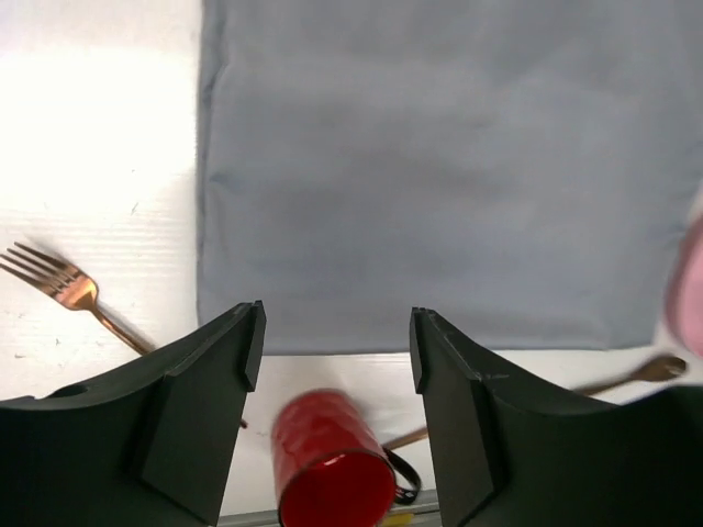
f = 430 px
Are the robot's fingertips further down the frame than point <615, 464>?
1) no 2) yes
1
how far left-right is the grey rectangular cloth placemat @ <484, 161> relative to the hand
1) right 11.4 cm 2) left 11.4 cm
1
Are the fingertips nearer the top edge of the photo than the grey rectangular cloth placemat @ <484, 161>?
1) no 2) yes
1
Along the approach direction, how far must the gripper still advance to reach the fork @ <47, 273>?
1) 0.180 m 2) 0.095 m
2
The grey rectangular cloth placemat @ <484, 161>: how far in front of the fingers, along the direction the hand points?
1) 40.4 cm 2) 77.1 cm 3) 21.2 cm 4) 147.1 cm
3
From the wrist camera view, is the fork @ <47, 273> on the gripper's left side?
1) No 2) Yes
2
